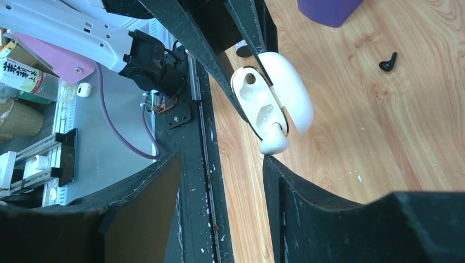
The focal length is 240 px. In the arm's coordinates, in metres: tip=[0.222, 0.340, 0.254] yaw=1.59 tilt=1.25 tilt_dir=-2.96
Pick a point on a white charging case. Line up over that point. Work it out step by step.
White charging case: pixel (264, 99)
Where the gripper would land: (301, 188)
Offset right in the picture ~ 0.031 m (measured in the arm's xy plane; from this camera angle, the point appears left of the landing spot)
Offset up in the picture ~ 0.032 m
Picture right, in the arm's axes = (cos(yaw), sin(yaw)) = (cos(1.59), sin(1.59)) = (-0.019, 1.000)
Picture up, in the arm's axes = (-sin(yaw), cos(yaw)) = (-1.000, -0.019)
Move = offset right * picture right + offset up * picture up = 0.031 * (-0.019, 1.000) + 0.032 * (-1.000, -0.019) = (-0.033, 0.030) m
Goal = tip + move = (0.222, 0.340) + (-0.033, 0.030) = (0.189, 0.370) m
Distance to move = sqrt((-0.033)**2 + 0.030**2) = 0.045 m
Lined up already (within 0.02 m)? 0.045 >= 0.02, so no
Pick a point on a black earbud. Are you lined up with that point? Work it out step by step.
Black earbud: pixel (386, 65)
Where the gripper would land: (301, 188)
Offset right in the picture ~ 0.138 m
Offset up in the picture ~ 0.159 m
Picture right, in the arm's axes = (cos(yaw), sin(yaw)) = (cos(1.59), sin(1.59)) = (-0.019, 1.000)
Picture up, in the arm's axes = (-sin(yaw), cos(yaw)) = (-1.000, -0.019)
Move = offset right * picture right + offset up * picture up = 0.138 * (-0.019, 1.000) + 0.159 * (-1.000, -0.019) = (-0.162, 0.135) m
Goal = tip + move = (0.222, 0.340) + (-0.162, 0.135) = (0.060, 0.475) m
Distance to move = sqrt((-0.162)**2 + 0.135**2) = 0.211 m
Lined up (within 0.02 m)? 0.211 >= 0.02, so no
